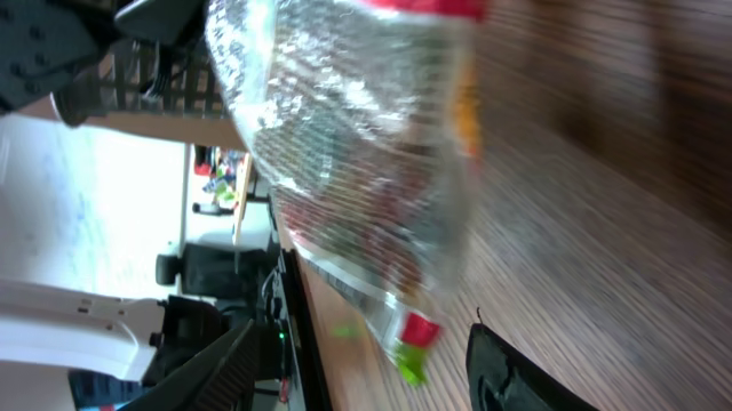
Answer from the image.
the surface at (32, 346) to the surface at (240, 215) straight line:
75 inches.
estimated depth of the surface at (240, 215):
85 inches.
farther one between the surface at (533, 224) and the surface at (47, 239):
The surface at (47, 239).
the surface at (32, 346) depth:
12 inches.
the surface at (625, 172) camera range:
5 inches.
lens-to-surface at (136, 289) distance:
112 inches.
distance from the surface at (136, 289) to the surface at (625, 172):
131 inches.
